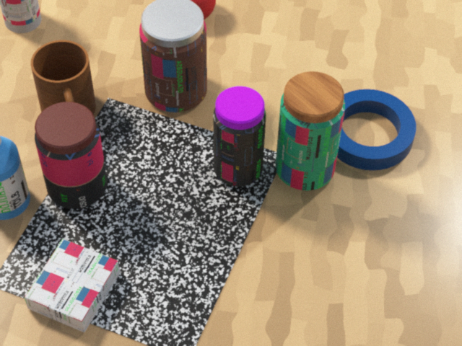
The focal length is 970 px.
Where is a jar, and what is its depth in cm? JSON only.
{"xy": [174, 55], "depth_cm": 118.6}
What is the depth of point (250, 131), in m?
1.121
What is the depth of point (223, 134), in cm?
112.9
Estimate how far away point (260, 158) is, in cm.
118.2
